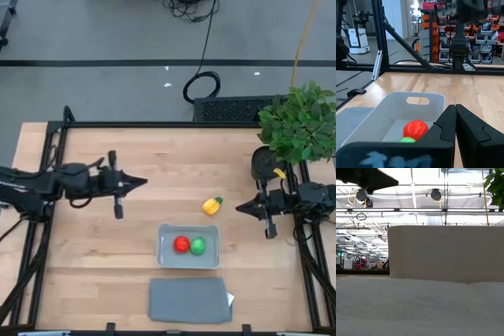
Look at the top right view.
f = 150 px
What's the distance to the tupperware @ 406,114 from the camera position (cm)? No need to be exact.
40cm

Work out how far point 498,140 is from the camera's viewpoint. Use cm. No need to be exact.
5cm

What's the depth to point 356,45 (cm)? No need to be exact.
395cm

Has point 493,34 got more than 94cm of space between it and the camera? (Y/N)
Y

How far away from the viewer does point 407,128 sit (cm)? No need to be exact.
31cm

